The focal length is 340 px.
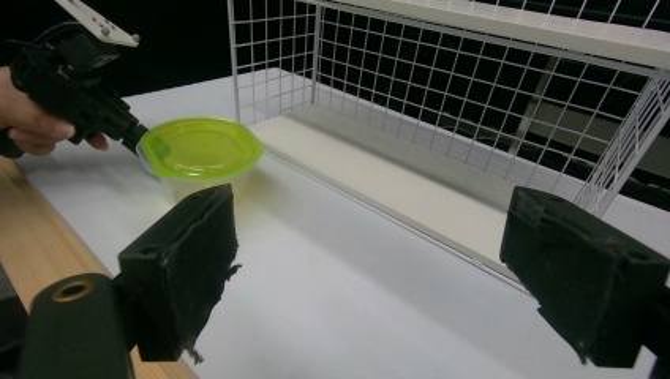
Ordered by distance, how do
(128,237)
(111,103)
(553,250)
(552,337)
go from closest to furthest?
(553,250) < (552,337) < (128,237) < (111,103)

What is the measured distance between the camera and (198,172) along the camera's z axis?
0.309m

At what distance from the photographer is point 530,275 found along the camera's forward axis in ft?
0.276

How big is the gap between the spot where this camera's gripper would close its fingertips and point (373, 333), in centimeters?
17.2

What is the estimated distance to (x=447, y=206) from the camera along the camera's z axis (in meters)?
0.368

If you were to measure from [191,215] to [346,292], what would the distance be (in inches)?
8.78

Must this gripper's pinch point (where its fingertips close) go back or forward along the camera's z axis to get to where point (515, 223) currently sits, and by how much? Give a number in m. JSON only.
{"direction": "back", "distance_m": 0.023}

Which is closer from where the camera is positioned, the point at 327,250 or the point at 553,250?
the point at 553,250

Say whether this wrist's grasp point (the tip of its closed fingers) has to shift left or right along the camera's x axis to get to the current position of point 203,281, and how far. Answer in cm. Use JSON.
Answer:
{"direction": "left", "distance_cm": 3.7}

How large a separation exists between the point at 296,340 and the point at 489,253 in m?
0.189

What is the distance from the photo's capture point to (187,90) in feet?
1.977

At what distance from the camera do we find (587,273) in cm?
6.7

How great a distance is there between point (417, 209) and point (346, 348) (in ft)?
0.557

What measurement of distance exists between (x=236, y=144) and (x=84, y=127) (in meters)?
0.133

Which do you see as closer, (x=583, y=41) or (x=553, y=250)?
(x=553, y=250)

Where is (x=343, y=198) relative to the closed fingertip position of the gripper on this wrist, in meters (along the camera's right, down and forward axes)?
(0.002, 0.004, 0.273)

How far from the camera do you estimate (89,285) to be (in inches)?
2.37

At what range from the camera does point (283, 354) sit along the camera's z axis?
0.231 meters

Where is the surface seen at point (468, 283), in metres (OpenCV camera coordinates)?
(0.117, 0.083, 0.300)

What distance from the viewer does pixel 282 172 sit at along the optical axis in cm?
41.5

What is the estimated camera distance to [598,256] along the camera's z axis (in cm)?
6.4

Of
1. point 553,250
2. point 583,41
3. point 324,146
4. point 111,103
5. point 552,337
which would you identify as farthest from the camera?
point 324,146

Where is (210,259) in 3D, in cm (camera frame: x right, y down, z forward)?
(-2.8, 1.6, 7.9)

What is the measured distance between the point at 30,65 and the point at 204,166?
15.7cm

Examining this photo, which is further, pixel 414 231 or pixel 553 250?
pixel 414 231

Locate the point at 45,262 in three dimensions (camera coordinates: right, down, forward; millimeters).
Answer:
(-243, 62, 286)

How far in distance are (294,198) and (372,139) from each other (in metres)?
0.162
